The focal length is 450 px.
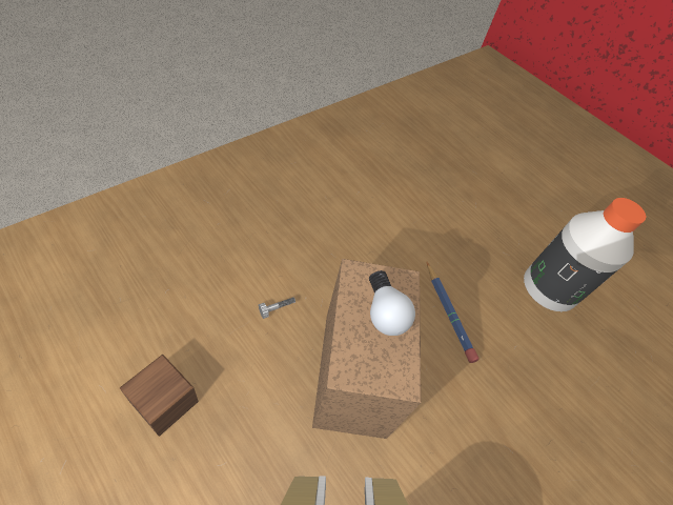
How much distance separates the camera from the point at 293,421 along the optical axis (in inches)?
14.71

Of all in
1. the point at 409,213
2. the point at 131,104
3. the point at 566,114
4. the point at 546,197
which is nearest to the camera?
the point at 409,213

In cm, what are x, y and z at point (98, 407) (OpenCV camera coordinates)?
(-19.2, 12.5, 35.8)

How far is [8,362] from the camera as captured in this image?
368 mm

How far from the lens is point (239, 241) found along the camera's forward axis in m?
0.47

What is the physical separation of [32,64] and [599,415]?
1969 millimetres

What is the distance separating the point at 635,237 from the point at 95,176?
136.9 centimetres

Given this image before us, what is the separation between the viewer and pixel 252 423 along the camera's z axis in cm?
36.8

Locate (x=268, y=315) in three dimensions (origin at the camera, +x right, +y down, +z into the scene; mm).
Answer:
(-64, 59, 418)

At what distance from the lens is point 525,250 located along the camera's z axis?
524 mm

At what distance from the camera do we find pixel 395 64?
6.387ft

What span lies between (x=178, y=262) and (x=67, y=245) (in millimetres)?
108

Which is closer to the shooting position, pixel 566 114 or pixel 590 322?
pixel 590 322

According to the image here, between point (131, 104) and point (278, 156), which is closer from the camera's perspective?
point (278, 156)

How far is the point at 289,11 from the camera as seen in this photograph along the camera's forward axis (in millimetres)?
2086

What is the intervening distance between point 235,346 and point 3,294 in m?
0.21

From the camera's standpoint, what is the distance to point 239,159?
544 millimetres
